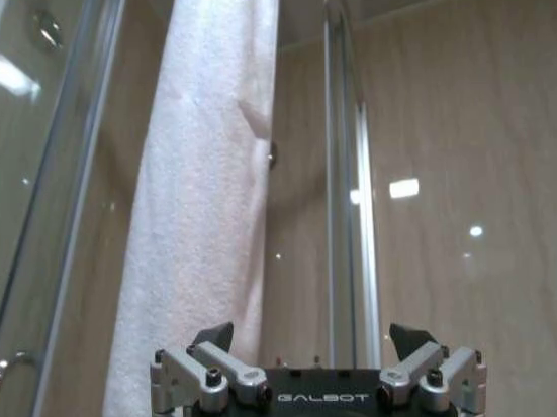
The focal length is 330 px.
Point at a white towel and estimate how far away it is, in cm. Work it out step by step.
Position in the image: (194, 253)
Edge pixels: (135, 198), (264, 218)
Size in pixels = sqrt((264 - 135)^2 + (218 - 198)^2) = 131 px
Real size: about 18.0 cm
Distance from the camera = focal length * real size / size in pixels = 330 * 18.0 / 131 = 45.3 cm
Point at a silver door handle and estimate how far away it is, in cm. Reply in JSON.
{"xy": [5, 366], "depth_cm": 44.9}
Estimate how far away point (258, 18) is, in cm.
63.9
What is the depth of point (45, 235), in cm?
52.4
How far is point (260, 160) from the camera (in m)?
0.53
